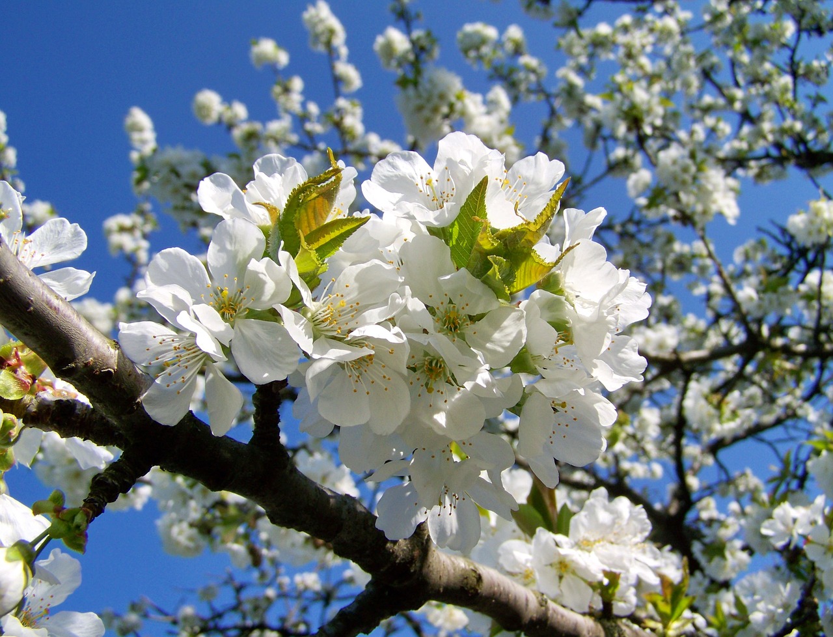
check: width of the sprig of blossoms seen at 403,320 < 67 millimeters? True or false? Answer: false
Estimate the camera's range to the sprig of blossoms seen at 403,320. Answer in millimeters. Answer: around 135 millimeters
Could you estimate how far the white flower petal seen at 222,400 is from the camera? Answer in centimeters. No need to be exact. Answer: around 14 centimeters
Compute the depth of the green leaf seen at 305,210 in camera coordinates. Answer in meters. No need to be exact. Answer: around 0.14 meters
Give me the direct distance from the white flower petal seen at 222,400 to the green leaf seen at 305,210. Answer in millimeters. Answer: around 43 millimeters
